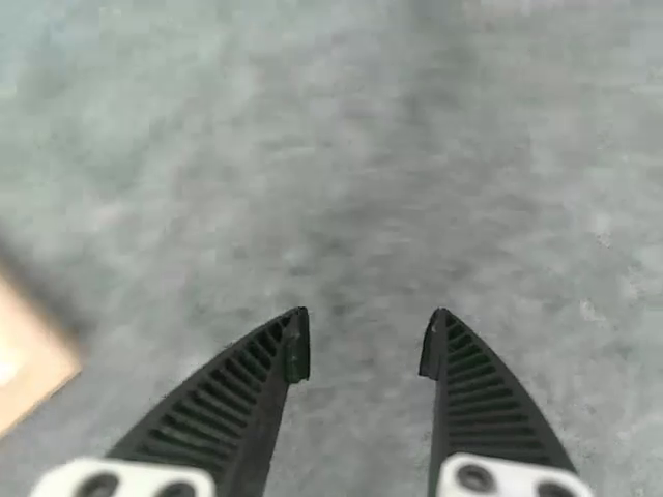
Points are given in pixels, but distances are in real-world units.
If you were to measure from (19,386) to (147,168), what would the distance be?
7.2 cm

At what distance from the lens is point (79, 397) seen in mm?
140

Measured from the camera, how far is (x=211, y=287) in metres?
0.143

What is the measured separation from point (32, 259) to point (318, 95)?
0.098 m

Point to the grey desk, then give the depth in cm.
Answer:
(415, 156), 14.7 cm

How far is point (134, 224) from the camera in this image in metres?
0.141

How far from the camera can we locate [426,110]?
0.484 ft

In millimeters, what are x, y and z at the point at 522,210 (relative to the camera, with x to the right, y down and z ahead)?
(62, -11, 150)

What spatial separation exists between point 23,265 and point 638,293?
7.53 inches

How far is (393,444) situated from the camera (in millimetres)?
147

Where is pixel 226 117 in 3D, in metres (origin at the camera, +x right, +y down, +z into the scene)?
(-0.030, -0.038, 0.143)

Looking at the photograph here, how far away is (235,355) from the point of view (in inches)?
4.16

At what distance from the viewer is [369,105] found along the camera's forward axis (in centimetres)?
14.6

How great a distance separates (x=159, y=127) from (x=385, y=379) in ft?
0.338

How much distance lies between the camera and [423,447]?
0.484 ft
